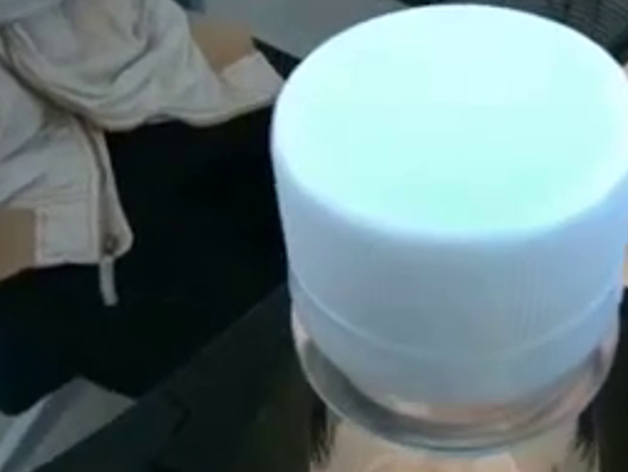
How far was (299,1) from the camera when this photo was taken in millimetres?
2083

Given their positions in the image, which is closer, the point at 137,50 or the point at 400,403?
the point at 400,403

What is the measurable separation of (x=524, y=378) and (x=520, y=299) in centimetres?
1.1

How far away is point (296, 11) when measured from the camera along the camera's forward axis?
2058 millimetres

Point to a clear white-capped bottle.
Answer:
(457, 254)

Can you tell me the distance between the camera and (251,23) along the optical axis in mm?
2033

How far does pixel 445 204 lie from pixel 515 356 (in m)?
0.017

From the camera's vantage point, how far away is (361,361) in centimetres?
7.5

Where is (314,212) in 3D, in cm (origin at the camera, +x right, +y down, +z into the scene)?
(0.0, -0.2, 6.6)

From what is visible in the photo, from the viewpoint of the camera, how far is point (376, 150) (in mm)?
67

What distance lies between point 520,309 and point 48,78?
59.7 cm

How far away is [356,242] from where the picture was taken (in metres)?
0.064

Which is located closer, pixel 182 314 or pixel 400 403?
pixel 400 403

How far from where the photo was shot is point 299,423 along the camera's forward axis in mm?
85

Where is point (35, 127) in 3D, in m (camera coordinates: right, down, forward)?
(-0.213, -0.084, 0.640)

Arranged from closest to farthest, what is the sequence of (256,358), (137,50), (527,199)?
(527,199) < (256,358) < (137,50)

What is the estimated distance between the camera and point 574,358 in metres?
0.076
